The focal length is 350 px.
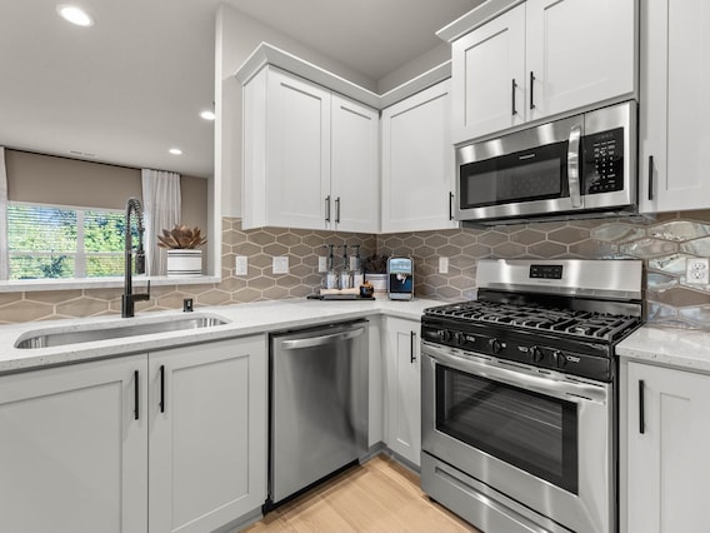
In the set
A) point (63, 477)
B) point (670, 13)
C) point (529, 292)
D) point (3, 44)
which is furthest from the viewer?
point (3, 44)

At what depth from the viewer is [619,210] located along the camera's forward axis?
150cm

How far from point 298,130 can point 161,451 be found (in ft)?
5.79

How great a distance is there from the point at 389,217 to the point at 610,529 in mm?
1896

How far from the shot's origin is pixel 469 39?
6.28ft

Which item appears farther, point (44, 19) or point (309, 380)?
point (44, 19)

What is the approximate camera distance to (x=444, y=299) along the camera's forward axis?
2.51m

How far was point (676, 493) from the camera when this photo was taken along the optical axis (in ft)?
3.76

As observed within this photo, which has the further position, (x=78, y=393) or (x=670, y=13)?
(x=670, y=13)

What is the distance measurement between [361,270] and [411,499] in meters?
1.52

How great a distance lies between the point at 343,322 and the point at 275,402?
54 centimetres

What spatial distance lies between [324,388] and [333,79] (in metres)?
1.86

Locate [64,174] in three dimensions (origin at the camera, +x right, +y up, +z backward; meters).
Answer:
(-4.70, 1.49, -5.47)

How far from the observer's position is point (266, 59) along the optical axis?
1.93m

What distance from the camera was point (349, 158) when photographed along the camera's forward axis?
239 centimetres

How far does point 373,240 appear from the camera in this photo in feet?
9.93

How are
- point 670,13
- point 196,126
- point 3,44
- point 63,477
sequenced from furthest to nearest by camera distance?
point 196,126
point 3,44
point 670,13
point 63,477

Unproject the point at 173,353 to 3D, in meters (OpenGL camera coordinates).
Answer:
(-0.69, -0.33, -1.31)

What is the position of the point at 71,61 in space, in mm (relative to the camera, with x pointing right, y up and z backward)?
(-2294, 1655, -2743)

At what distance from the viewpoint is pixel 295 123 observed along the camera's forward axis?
2099mm

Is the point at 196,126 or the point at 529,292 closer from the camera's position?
the point at 529,292

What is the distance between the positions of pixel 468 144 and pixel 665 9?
0.85 meters

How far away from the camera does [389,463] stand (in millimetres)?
2103
